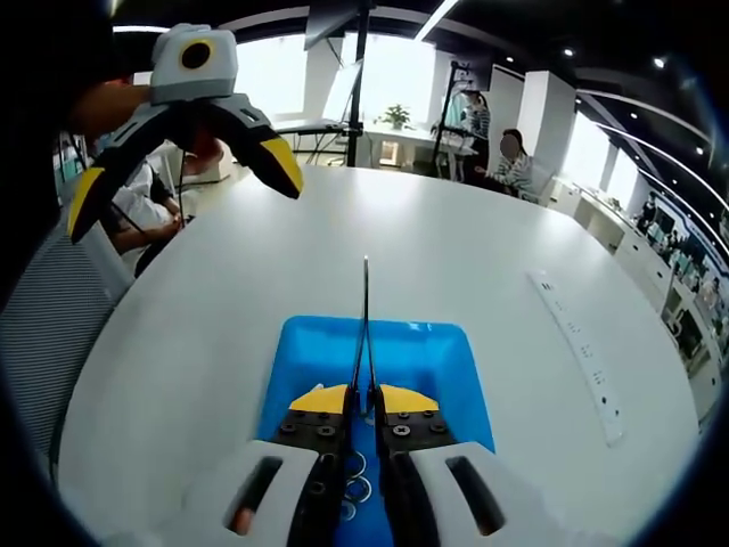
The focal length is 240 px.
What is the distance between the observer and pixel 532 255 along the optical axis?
0.371 meters

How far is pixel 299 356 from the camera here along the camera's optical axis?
6.39 inches

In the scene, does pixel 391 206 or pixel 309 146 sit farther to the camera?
pixel 309 146

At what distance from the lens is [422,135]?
2.186 metres

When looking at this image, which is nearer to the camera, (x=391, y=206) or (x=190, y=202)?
(x=391, y=206)

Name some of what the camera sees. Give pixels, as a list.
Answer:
- tweezers (367, 331)

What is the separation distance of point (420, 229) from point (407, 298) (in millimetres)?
169

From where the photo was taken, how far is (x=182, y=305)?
204 millimetres

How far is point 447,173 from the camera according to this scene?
207.0cm

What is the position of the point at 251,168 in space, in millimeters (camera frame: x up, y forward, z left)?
(77, 141, 80)

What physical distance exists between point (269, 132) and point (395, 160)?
11.288 ft

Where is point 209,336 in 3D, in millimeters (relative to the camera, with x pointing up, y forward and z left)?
(-53, 183, 144)

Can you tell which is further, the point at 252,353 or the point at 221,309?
the point at 221,309

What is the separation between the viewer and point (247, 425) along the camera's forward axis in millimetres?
132

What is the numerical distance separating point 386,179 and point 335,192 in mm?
180

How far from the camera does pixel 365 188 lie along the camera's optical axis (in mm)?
512

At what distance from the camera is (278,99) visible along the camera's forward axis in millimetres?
2998

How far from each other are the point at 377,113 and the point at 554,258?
10.545 feet
